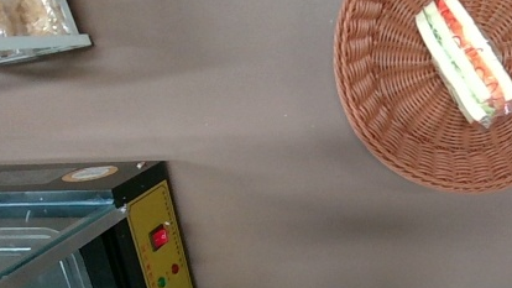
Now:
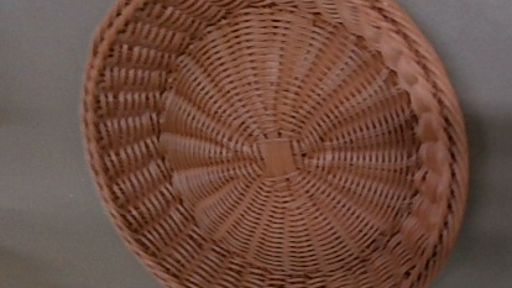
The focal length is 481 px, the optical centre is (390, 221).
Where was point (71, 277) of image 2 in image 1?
[278, 186]
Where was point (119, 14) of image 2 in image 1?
out of view
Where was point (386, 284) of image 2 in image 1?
out of view
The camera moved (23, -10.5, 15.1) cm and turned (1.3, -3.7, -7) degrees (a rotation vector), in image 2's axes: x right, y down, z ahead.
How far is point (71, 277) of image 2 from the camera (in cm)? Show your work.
Same point in image 1: (278, 186)
Lens distortion: small
Without the rotation = (278, 186) rotated by (-1.3, 3.7, 7) degrees = (315, 186)
Shift in x = 315 - 71 = 244 px
Pixels from centre = 315 - 390 = -75 px
Depth = (focal length * move right - pixels from centre * move ahead) / shift = (481 * 23 - (-75) * 15.1) / 244 = (11063 - (-1132.5)) / 244 = 12195.5 / 244 = 50.0 cm
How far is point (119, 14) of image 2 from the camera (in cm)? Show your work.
Same point in image 1: out of view, so can't triangulate
Depth by eye: about 32.3 cm
